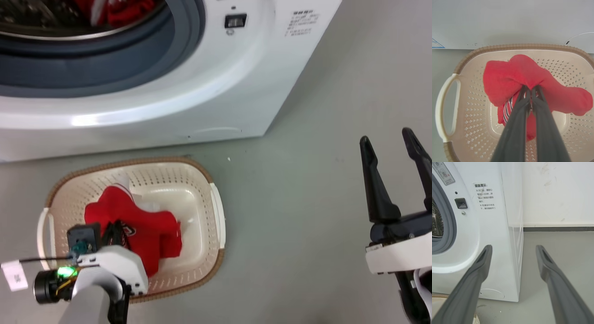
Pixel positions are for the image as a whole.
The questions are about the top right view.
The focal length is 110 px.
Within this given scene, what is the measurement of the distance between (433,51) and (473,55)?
0.271m

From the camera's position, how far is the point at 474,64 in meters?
0.268

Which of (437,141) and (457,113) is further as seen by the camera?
(437,141)

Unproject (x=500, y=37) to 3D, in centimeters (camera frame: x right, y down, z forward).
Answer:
(-3.4, -11.9, 30.6)

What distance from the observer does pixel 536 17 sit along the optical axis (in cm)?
22.2

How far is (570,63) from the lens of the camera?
9.98 inches

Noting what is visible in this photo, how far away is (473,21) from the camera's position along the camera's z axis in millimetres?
259

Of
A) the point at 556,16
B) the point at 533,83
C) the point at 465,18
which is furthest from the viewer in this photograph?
the point at 465,18

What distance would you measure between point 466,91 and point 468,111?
0.152ft

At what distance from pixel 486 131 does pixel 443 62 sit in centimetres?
27.8

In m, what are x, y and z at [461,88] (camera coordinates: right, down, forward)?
(-0.107, 0.015, 0.255)

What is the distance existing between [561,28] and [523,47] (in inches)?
4.11

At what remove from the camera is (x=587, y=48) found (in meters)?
0.311

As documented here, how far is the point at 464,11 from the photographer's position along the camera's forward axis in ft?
0.767

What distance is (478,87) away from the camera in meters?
0.310

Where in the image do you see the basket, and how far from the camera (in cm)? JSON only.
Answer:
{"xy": [525, 46], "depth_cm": 24.4}

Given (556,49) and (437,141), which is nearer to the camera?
(556,49)

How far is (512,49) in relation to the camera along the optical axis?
0.833ft
